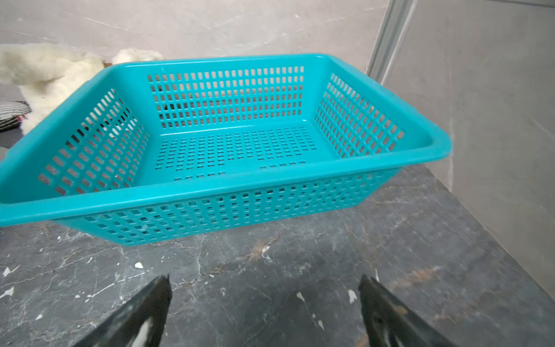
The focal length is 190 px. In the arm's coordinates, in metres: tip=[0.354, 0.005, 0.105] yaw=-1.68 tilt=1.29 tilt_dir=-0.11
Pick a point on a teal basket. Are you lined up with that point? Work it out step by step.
Teal basket: pixel (180, 148)
Where the gripper would land, going straight down: (266, 331)
Gap right in the picture ≈ -0.142 m
Gap up in the picture ≈ 0.217 m
Picture right, in the arm's axes = (cos(yaw), sin(yaw)) = (cos(-1.68), sin(-1.68)) = (-0.109, -0.994)
Picture up, in the arm's axes = (-sin(yaw), cos(yaw)) = (0.994, -0.109)
Move = gap right × picture right + gap up × picture up = -0.142 × (-0.109, -0.994) + 0.217 × (0.994, -0.109) = (0.231, 0.117) m
Goal = tip + move = (0.354, 0.005) + (0.231, 0.117) = (0.585, 0.122) m
Distance to move = √(0.231² + 0.117²) = 0.259 m
Lined up (within 0.02 m)? 0.259 ≥ 0.02, so no
